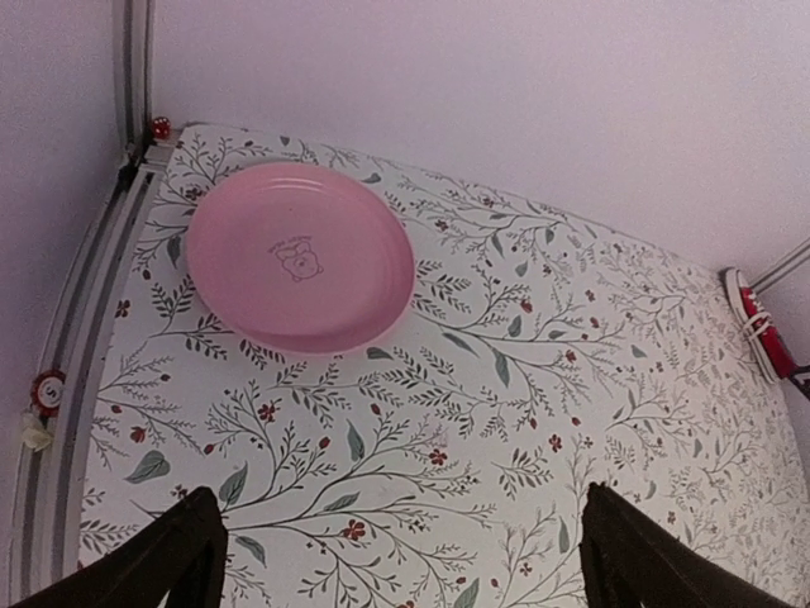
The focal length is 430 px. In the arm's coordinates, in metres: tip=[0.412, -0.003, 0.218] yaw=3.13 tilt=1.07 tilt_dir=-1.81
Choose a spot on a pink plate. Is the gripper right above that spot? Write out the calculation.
Pink plate: pixel (301, 259)
Going straight down, the gripper lands at: (284, 532)
Gap right in the picture ≈ -0.012 m (as if seen from straight overhead; perspective puts the point's pixel right of the landing spot)
Gap up in the picture ≈ 0.223 m
Picture right, in the arm's axes = (cos(yaw), sin(yaw)) = (cos(3.13), sin(3.13)) = (-1.000, 0.012)
Picture up, in the arm's axes = (-sin(yaw), cos(yaw)) = (-0.012, -1.000)
Move = gap right × picture right + gap up × picture up = -0.012 × (-1.000, 0.012) + 0.223 × (-0.012, -1.000) = (0.009, -0.223) m
Goal = tip + move = (0.412, -0.003) + (0.009, -0.223) = (0.421, -0.226) m
Length of the move = √(0.009² + (-0.223)²) = 0.223 m
Lined up (within 0.02 m)? 0.223 ≥ 0.02, so no
